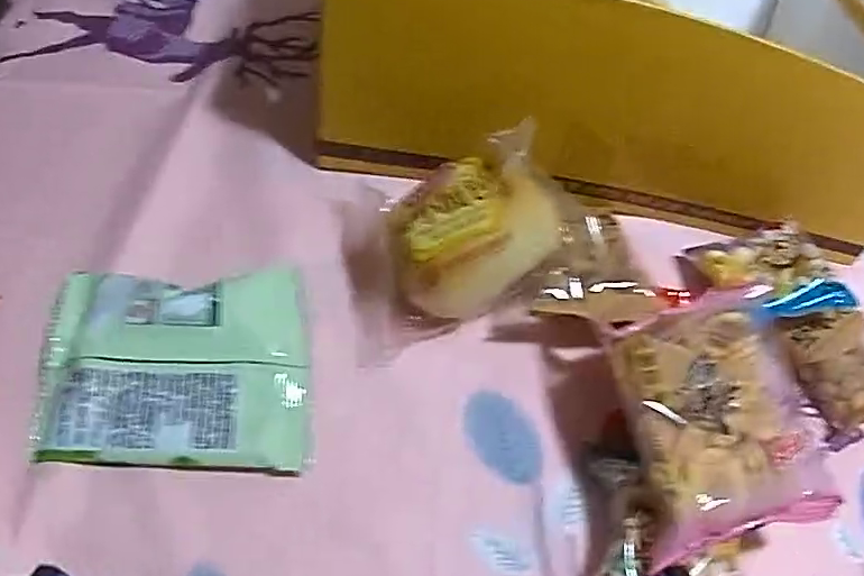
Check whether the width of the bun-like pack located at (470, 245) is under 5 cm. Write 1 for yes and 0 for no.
0

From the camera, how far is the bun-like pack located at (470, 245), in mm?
about 261 mm

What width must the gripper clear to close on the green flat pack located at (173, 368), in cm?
about 7.0 cm

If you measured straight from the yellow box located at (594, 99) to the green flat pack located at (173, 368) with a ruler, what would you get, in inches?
about 8.4 in

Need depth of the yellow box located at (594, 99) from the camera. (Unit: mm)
about 277 mm

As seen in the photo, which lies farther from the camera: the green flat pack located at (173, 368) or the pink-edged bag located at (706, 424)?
the green flat pack

